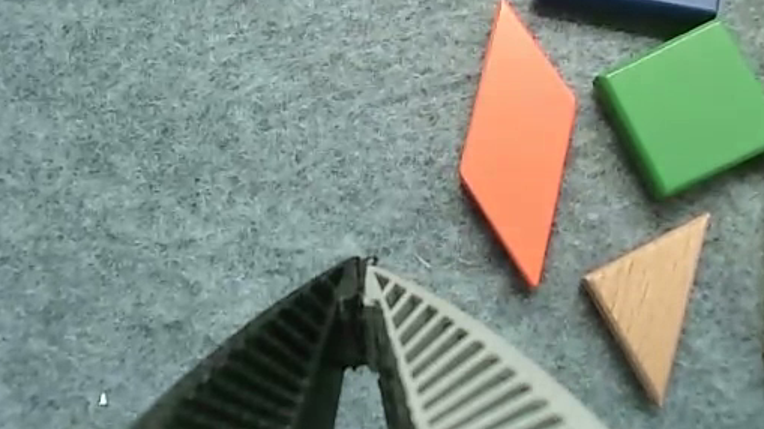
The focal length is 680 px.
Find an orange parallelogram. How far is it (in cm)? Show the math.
Pixel: (518, 138)
Endpoints: (468, 133), (566, 154)
Size in the image = sqrt((566 - 468)^2 + (154 - 133)^2) = 100 px
Actual size ≈ 2.5 cm
Depth = focal length * actual size / size in the image = 680 * 2.5 / 100 = 17.0 cm
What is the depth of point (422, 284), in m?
0.176
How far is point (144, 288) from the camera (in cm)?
18.2
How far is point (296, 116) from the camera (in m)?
0.186
